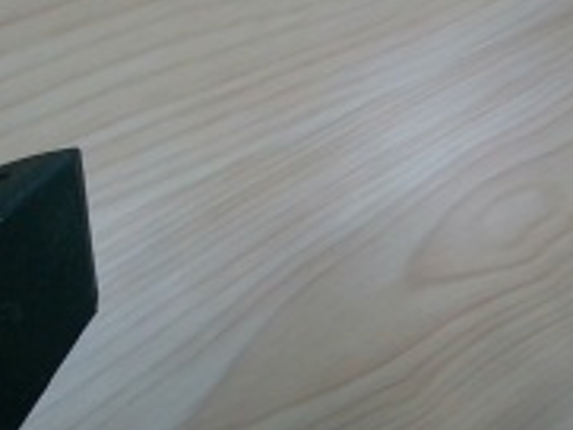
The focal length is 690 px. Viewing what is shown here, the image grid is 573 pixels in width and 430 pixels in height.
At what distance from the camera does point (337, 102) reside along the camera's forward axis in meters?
0.18

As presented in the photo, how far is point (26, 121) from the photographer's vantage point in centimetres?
17.7

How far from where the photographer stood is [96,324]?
150 mm

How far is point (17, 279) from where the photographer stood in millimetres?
76

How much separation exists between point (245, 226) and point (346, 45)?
0.212ft

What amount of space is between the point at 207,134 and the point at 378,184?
45 millimetres

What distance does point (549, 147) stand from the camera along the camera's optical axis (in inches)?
6.96

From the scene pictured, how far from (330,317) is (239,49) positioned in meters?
0.08

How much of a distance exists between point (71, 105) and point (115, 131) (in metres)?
0.01

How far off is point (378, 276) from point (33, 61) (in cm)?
10.7

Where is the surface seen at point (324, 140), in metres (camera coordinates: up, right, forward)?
(0.019, 0.010, 0.176)

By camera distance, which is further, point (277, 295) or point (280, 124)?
point (280, 124)

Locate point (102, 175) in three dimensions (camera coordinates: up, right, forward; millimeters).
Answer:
(10, -43, 169)

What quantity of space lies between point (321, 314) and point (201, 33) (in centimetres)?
8.9

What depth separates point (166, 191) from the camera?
16.7 cm

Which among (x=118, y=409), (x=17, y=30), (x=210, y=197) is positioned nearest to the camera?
(x=118, y=409)

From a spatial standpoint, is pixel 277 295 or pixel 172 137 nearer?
pixel 277 295

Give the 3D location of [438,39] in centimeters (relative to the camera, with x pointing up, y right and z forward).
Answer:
(5.2, 4.5, 19.6)

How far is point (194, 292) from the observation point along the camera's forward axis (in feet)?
0.51

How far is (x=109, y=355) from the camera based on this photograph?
14.7cm

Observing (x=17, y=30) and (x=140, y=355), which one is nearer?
(x=140, y=355)

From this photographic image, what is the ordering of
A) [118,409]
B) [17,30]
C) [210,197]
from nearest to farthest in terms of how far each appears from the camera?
[118,409] → [210,197] → [17,30]

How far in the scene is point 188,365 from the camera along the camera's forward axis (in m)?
0.15
